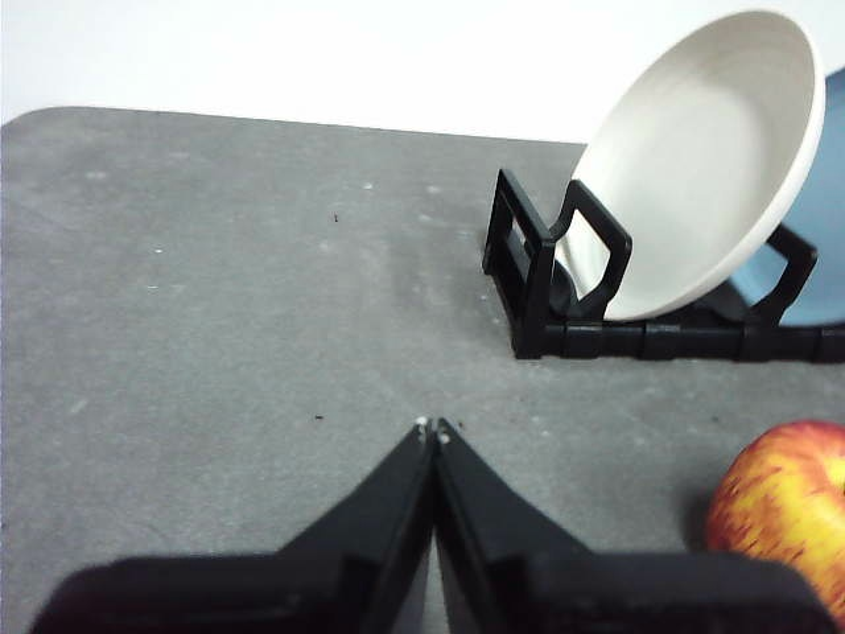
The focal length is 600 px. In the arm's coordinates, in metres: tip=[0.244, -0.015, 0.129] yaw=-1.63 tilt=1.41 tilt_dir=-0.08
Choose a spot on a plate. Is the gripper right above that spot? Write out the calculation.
Plate: at (708, 160)
Spot straight below the gripper: below the image
Error right in the image: about 0.171 m
Error up in the image: about 0.285 m
Image right, in the arm's axes = (cos(yaw), sin(yaw)) = (cos(-1.63), sin(-1.63)) = (-0.059, -0.998)
Image up, in the arm's axes = (-sin(yaw), cos(yaw)) = (0.998, -0.059)
Move = error right * image right + error up * image up = 0.171 * (-0.059, -0.998) + 0.285 * (0.998, -0.059) = (0.274, -0.187) m
New position = tip + move = (0.244, -0.015) + (0.274, -0.187) = (0.518, -0.202) m
Length of the move = sqrt(0.274^2 + (-0.187)^2) = 0.332 m
Lined up (within 0.02 m)? 0.332 >= 0.02, so no
